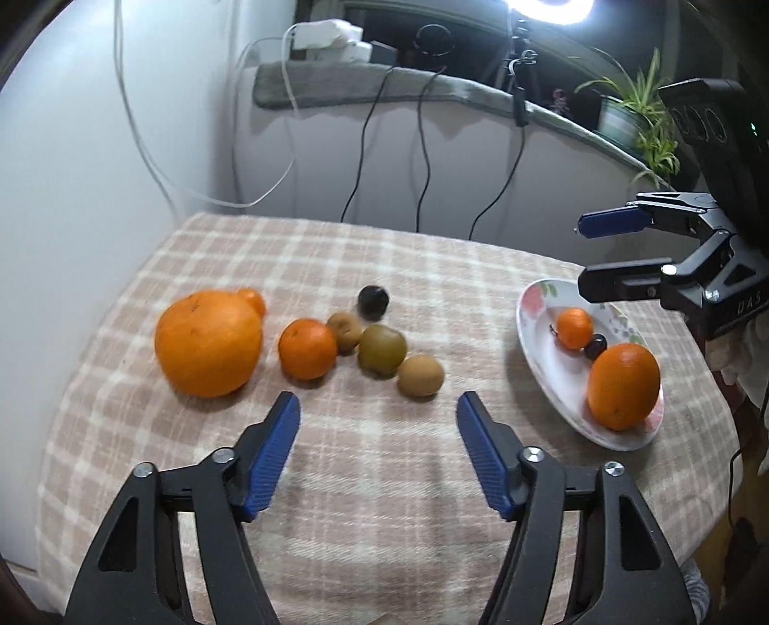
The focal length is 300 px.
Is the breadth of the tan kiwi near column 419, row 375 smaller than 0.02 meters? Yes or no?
no
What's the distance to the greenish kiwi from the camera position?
0.190 meters
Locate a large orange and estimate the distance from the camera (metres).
column 209, row 344, 0.142 meters
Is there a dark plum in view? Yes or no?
yes
